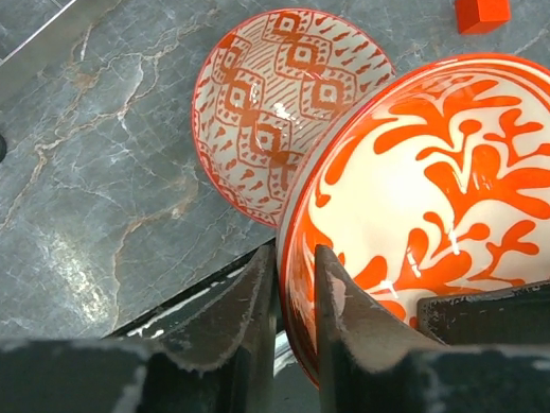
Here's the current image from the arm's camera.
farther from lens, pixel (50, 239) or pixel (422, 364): pixel (50, 239)
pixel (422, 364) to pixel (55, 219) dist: 11 in
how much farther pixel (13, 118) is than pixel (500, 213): 4 in
